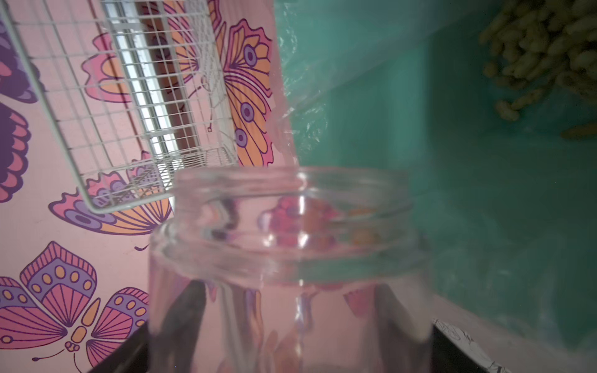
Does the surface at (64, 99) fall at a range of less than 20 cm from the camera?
No
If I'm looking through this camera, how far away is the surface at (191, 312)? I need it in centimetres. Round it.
Its depth is about 8 cm.
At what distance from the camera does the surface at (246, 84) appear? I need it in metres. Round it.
Looks like 0.31 m.
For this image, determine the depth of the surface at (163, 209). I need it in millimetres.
310 mm.
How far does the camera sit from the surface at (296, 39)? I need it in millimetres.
The depth is 180 mm.
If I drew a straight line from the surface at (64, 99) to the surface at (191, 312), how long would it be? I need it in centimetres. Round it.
Around 32 cm.
